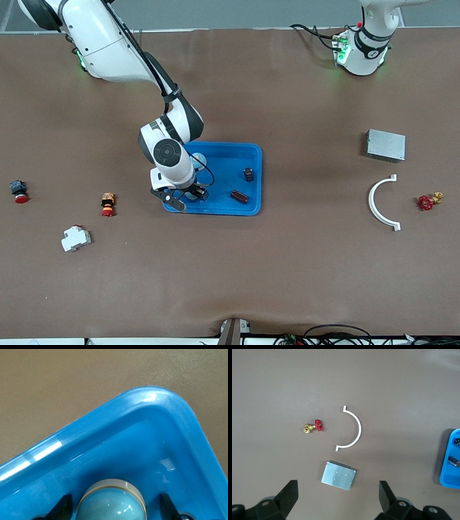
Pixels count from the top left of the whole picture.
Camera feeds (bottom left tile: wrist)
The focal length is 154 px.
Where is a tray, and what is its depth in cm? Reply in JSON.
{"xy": [165, 413], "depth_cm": 11.2}
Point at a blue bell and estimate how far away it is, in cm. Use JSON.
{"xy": [111, 515], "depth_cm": 11.3}
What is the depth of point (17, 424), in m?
0.141
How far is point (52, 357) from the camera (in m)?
0.133
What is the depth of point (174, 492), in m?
0.144
